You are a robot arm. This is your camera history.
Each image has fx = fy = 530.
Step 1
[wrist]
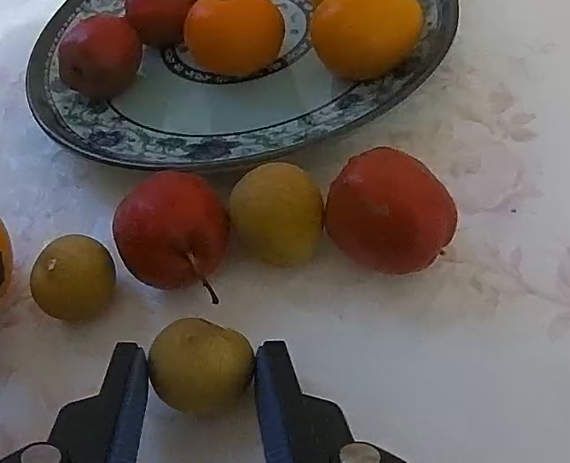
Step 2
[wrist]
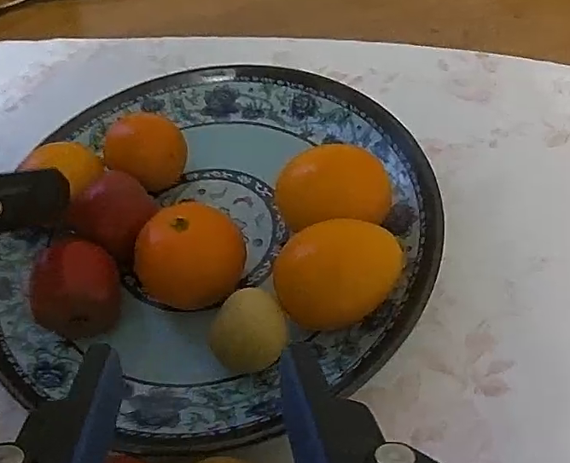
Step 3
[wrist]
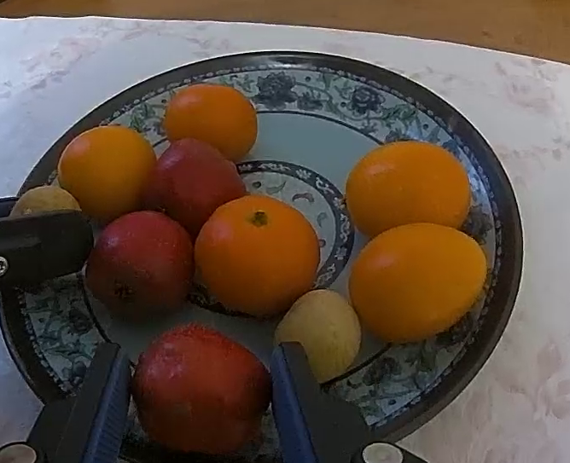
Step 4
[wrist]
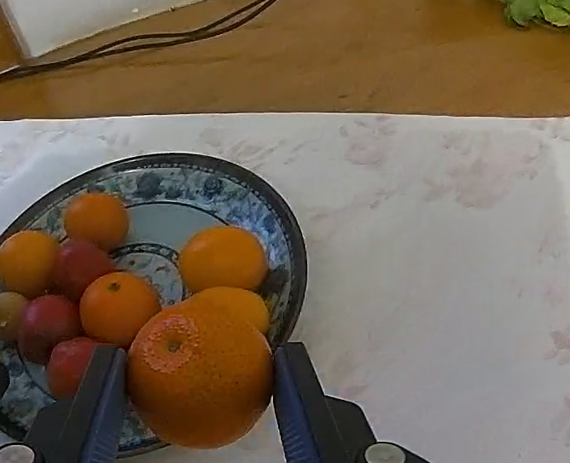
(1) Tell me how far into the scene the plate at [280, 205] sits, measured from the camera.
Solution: ~25.4 cm
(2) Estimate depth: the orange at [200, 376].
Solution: ~10.7 cm
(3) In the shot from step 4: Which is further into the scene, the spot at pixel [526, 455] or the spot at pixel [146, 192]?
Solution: the spot at pixel [146, 192]
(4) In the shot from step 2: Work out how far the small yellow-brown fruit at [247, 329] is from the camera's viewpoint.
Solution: ~14.7 cm
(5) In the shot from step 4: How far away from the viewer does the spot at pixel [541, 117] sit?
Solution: ~31.3 cm
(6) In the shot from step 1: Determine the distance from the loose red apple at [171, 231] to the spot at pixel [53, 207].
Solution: ~6.9 cm
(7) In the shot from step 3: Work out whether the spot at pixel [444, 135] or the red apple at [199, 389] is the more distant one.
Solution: the spot at pixel [444, 135]
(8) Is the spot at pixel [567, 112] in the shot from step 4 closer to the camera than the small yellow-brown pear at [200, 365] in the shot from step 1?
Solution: nope
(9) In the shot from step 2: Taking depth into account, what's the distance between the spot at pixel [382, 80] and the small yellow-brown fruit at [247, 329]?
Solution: ~16.7 cm
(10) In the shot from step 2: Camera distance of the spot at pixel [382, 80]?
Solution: ~26.1 cm
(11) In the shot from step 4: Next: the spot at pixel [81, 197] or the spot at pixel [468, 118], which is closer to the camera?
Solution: the spot at pixel [81, 197]
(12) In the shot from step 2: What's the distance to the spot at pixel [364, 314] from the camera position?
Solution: ~15.1 cm
